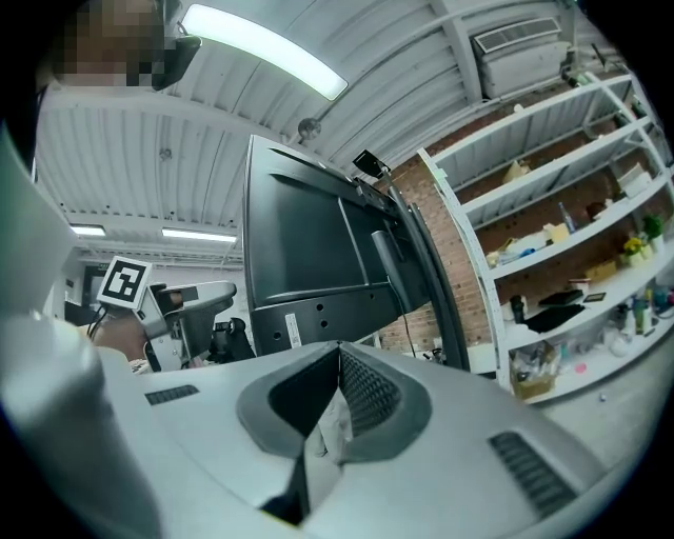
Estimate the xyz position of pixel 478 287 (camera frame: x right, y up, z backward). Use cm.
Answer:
(126.6, -18.9, -116.0)

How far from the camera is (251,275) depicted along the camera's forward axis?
0.240m

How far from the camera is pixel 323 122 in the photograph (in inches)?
53.00

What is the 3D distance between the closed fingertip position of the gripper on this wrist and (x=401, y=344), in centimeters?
189.9

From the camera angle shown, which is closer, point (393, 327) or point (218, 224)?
point (393, 327)

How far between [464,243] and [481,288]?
427mm

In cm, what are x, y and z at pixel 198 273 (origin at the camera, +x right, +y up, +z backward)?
(-368.1, -16.2, -340.2)

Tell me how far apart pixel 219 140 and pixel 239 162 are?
365 mm

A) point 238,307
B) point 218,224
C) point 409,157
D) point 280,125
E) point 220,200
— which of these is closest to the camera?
point 280,125

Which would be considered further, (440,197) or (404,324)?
(404,324)

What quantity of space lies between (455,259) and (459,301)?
1.320ft

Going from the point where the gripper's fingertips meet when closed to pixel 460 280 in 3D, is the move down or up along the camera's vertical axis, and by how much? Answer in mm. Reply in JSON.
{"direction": "down", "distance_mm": 74}

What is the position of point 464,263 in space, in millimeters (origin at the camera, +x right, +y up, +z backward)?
(1174, 31, -1252)

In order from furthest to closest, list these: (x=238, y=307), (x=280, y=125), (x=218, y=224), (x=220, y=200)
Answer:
1. (x=238, y=307)
2. (x=218, y=224)
3. (x=220, y=200)
4. (x=280, y=125)

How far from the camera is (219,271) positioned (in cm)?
378.8

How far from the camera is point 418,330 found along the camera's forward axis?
5.037 ft

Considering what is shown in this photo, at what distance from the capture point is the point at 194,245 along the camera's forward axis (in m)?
2.797

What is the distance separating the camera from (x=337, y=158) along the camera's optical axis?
6.118 feet

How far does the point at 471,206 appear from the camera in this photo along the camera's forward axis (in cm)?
74.4

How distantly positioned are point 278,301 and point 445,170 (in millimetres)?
1428

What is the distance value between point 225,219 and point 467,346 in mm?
3784

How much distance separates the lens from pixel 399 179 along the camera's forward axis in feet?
5.603

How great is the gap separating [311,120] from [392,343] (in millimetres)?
2370

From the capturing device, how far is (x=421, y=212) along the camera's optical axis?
1541mm

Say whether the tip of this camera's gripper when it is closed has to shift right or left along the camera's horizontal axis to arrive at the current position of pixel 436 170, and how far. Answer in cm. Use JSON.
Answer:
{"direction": "right", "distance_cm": 66.6}

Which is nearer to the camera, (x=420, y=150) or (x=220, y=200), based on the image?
(x=420, y=150)

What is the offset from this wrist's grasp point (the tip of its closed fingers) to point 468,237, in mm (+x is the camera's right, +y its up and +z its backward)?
(756, 225, -658)
